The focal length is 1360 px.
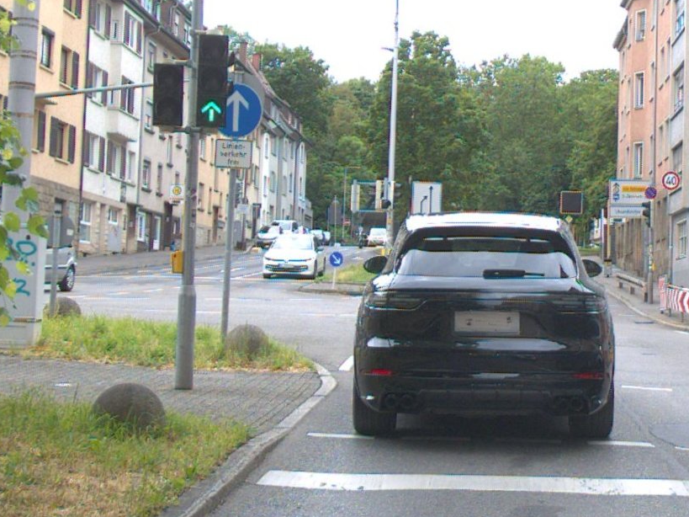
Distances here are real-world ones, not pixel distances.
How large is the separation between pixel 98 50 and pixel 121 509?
5794 centimetres

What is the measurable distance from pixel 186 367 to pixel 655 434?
581 cm

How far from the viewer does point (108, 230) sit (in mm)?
65648

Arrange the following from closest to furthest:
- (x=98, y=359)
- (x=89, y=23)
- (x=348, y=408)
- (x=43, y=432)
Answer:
(x=43, y=432) < (x=348, y=408) < (x=98, y=359) < (x=89, y=23)

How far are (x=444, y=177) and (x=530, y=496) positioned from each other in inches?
2309

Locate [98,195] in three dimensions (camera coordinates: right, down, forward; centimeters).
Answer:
(-1110, -277, 6362)

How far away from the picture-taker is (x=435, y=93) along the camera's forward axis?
58434 mm

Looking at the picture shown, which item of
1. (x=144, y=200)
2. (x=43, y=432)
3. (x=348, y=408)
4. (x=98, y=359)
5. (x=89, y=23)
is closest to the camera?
(x=43, y=432)

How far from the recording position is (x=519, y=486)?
8.19m

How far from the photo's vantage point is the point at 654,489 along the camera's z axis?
8.07m

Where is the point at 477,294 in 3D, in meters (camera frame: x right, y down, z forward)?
(0.91, 0.24, 9.33)

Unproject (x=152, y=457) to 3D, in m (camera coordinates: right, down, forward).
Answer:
(-1.10, 1.10, 8.09)

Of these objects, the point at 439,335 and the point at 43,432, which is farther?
the point at 439,335

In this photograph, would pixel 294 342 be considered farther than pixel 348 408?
Yes

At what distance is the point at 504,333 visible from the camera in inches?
367

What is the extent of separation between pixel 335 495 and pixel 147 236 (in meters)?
65.8

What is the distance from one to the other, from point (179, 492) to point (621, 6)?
5861cm

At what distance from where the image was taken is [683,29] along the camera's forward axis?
48842 millimetres

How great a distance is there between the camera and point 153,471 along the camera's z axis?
782 centimetres

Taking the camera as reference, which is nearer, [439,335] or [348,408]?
[439,335]

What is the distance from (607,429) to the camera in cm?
994

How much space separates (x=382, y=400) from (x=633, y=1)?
179 ft

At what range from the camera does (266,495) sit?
26.1 ft
